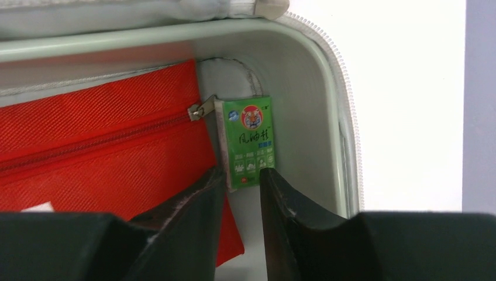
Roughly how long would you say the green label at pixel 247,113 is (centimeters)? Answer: 5.6
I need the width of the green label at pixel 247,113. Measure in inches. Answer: 1.3
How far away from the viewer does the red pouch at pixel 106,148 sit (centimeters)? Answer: 12.5
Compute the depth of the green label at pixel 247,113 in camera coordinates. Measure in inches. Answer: 6.2
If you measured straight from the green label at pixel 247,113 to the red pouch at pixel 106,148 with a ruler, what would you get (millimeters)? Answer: 80
